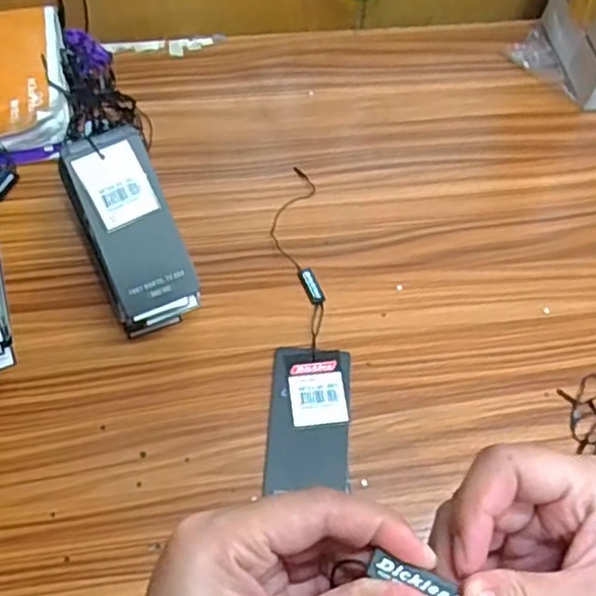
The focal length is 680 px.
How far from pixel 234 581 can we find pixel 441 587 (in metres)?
0.064

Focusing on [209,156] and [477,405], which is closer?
[477,405]

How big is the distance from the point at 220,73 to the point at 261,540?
467 mm

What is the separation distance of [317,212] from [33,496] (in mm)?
271

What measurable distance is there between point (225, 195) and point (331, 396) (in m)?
0.180

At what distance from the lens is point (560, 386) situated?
450 millimetres

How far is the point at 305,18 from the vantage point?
0.635 m

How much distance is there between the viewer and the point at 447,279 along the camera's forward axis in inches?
19.26

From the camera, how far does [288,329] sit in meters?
0.461

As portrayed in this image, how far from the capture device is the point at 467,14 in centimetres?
65.0

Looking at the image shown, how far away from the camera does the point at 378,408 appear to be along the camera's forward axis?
0.437 metres

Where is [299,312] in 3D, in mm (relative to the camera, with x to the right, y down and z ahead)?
(1, 10, 468)

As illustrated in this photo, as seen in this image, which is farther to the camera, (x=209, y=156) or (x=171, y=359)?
(x=209, y=156)

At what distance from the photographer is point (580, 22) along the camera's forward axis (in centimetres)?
56.3

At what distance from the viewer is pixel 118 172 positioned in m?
0.425

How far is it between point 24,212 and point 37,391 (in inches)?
5.71

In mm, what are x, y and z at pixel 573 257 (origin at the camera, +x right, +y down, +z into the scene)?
(206, -30, 507)

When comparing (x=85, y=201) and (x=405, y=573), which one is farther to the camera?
(x=85, y=201)

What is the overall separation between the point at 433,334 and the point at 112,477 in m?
0.226

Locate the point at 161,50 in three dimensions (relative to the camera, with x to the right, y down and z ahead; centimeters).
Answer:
(-12.3, -22.2, 59.8)

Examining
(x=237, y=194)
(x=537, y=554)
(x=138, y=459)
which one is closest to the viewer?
(x=537, y=554)

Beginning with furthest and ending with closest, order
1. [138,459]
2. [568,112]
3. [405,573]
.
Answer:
1. [568,112]
2. [138,459]
3. [405,573]

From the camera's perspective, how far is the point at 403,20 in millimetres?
648
